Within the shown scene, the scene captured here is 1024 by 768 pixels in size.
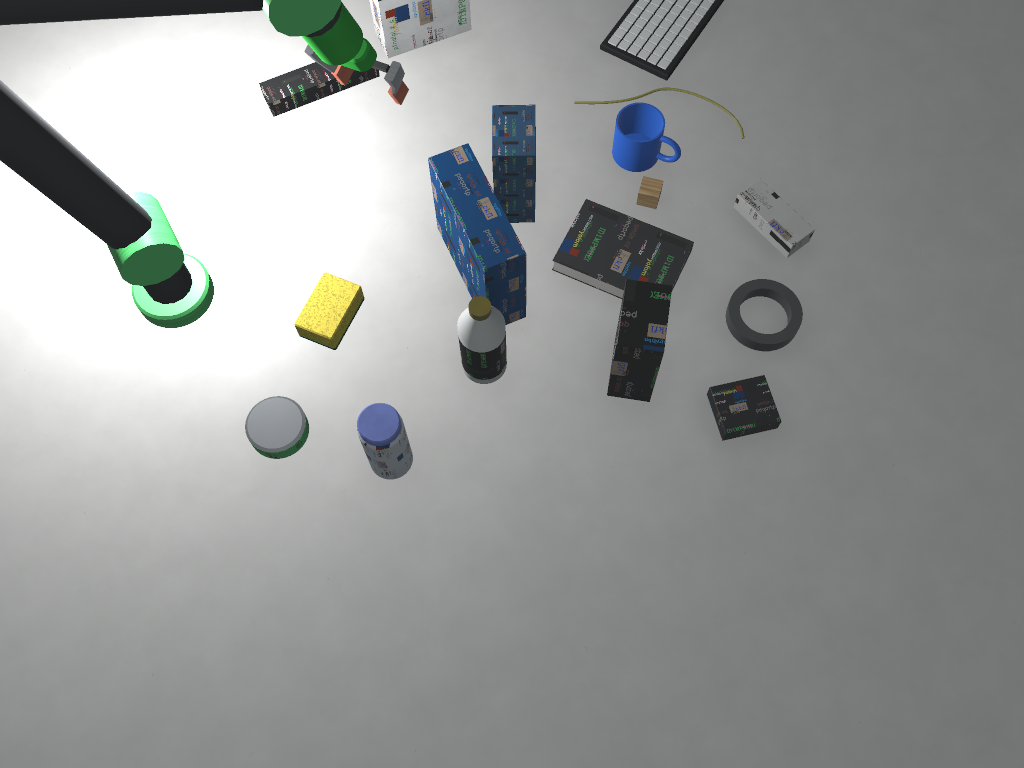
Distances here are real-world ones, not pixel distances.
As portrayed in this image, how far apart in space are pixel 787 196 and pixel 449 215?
0.55 m

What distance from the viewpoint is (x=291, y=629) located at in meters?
1.35

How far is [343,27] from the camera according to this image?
1224 mm

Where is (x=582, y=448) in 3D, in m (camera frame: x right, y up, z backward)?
(0.100, -0.091, -1.447)

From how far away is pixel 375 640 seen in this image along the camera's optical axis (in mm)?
1341

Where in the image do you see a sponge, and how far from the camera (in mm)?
(329,311), 1496 mm

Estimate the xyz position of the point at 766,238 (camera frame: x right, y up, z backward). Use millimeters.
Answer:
(395, 226, -1582)

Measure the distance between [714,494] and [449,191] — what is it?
557mm

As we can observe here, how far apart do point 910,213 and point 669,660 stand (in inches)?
31.60

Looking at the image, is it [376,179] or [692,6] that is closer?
[376,179]

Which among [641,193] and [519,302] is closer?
[519,302]

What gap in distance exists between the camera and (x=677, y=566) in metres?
1.38

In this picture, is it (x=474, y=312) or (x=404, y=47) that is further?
(x=404, y=47)

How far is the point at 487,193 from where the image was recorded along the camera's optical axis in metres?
1.40

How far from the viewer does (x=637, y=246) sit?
154.7 cm

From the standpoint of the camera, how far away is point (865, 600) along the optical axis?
135.6 centimetres

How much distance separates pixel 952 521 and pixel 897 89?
2.438 feet

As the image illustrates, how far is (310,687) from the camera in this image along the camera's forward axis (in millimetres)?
1318
